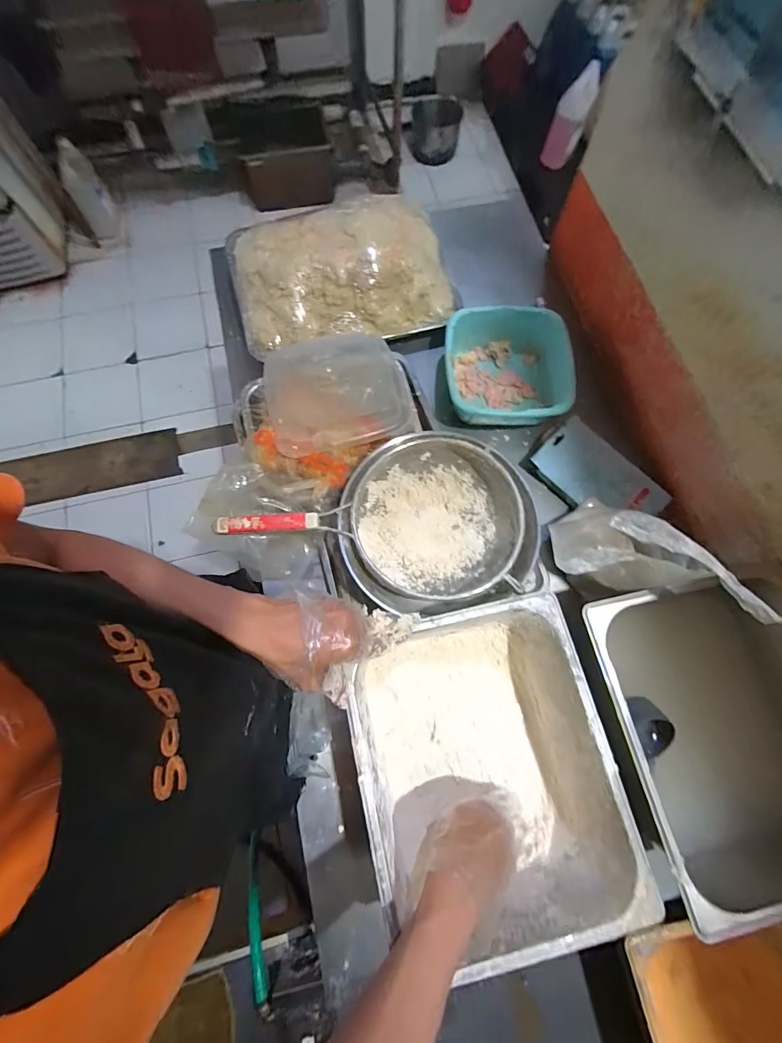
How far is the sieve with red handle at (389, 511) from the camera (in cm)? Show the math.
Edge pixels: (215, 525), (522, 585)
Actual span ≈ 43.8 cm
Span in the image = √((522 − 215)² + (585 − 525)²) = 313 px
Focal length ≈ 400 px
Distance from the camera = focal length × actual span / span in the image = 400 × 43.8 / 313 = 56.0 cm
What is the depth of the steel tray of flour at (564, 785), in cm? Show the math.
Edge pixels: (432, 618), (542, 962)
Actual span ≈ 44.1 cm
Span in the image = √((542 − 432)² + (962 − 618)²) = 361 px
Distance from the camera = focal length × actual span / span in the image = 400 × 44.1 / 361 = 48.9 cm
